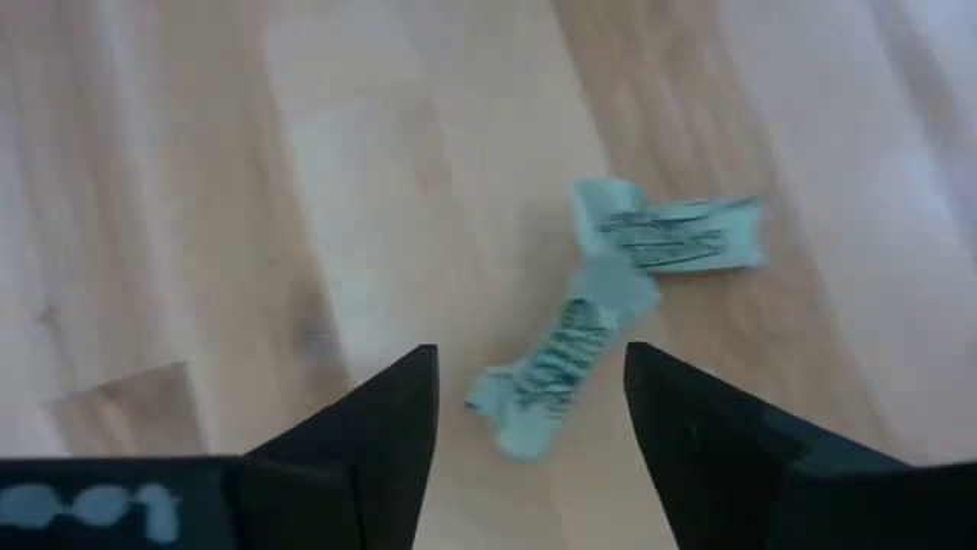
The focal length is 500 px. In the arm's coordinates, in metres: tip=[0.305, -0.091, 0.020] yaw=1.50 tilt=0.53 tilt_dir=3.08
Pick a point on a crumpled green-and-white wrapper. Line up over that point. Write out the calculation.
Crumpled green-and-white wrapper: pixel (612, 306)
Where the gripper would land: (532, 367)
Offset right in the image: about 0.021 m
Offset up in the image: about 0.016 m
Image right, in the arm's axes = (cos(yaw), sin(yaw)) = (cos(1.50), sin(1.50)) = (0.071, 0.997)
Image up, in the arm's axes = (-sin(yaw), cos(yaw)) = (-0.997, 0.071)
Move = offset right * image right + offset up * image up = 0.021 * (0.071, 0.997) + 0.016 * (-0.997, 0.071) = (-0.014, 0.022) m
Target = tip + move = (0.305, -0.091) + (-0.014, 0.022) = (0.291, -0.069) m
Length of the move = sqrt((-0.014)^2 + 0.022^2) = 0.026 m
Lined up already (within 0.02 m)? 0.026 >= 0.02, so no
